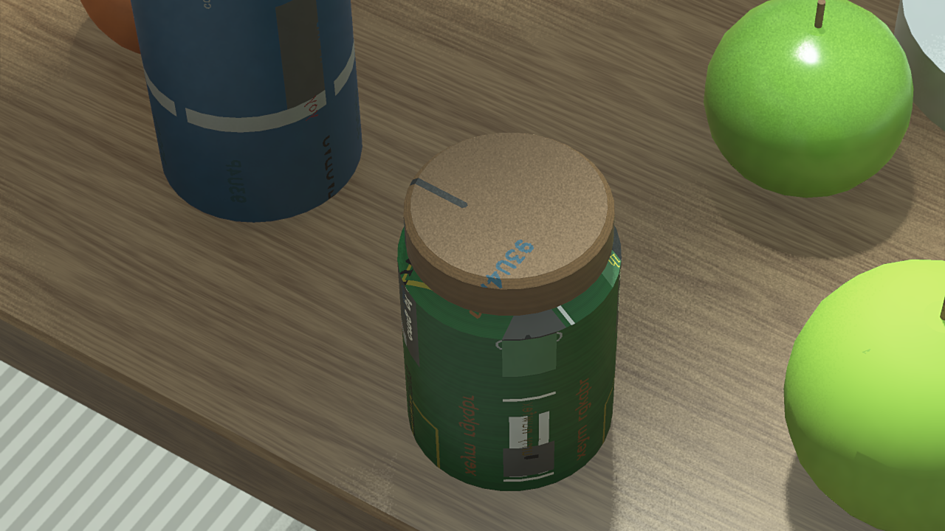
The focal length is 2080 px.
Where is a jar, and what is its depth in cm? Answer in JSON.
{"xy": [509, 310], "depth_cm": 55.2}
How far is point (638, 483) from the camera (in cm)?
62.1
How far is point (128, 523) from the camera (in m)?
1.637
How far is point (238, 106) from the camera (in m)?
0.642
